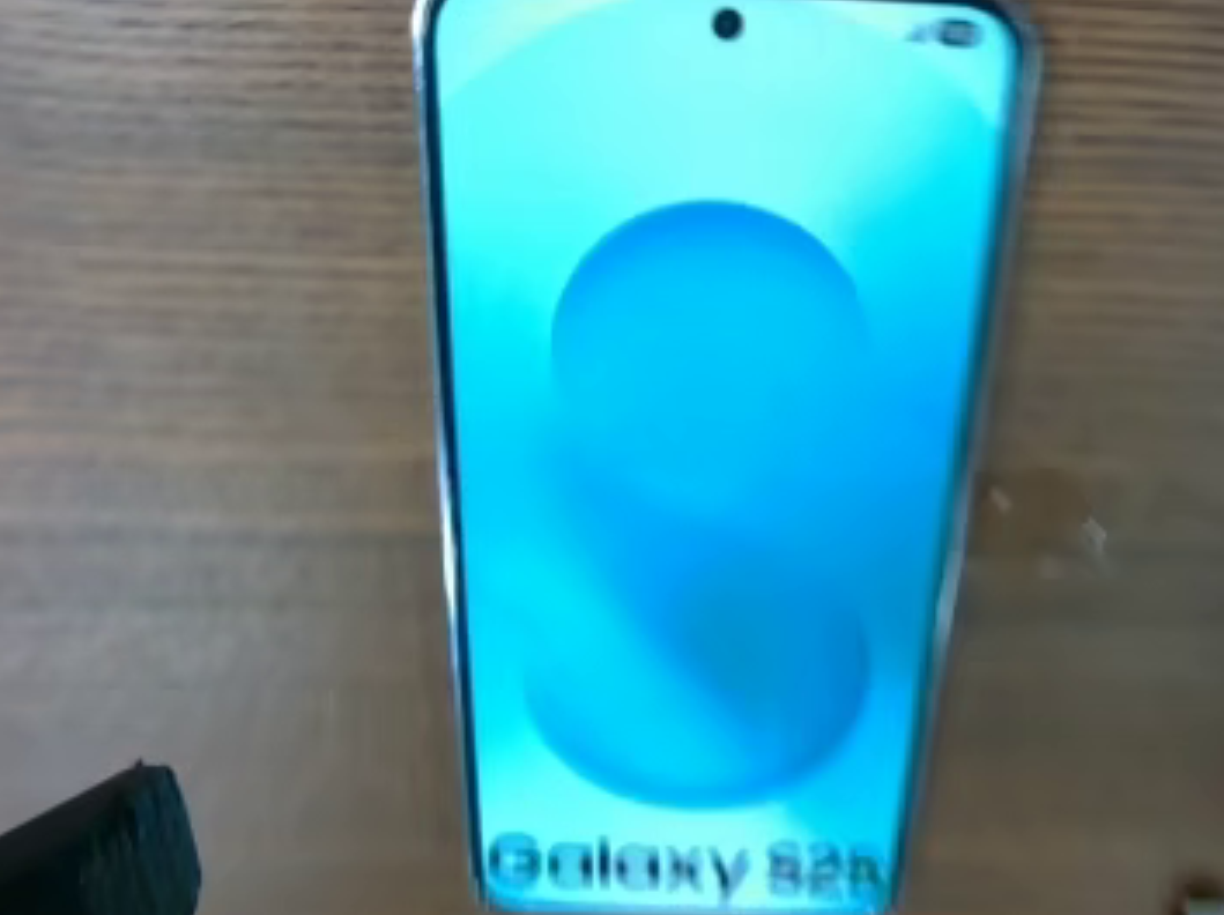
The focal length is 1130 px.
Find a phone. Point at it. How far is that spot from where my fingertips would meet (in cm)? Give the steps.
Where the fingertips would meet: at (737, 827), depth: about 9.5 cm
Phone: at (726, 143), depth: about 13.7 cm
Forward = object depth - fingertip depth = 13.7 - 9.5 = 4.2 cm
Right of the fingertips: about -0.2 cm
Down from the fingertips: about -6.8 cm
Total distance = sqrt(forward^2 + right^2 + down^2) = sqrt(4.2^2 + (-0.2)^2 + (-6.8)^2) = 8.0 cm
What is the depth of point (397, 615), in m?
0.171
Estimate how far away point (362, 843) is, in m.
0.189
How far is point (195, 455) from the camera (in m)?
0.158
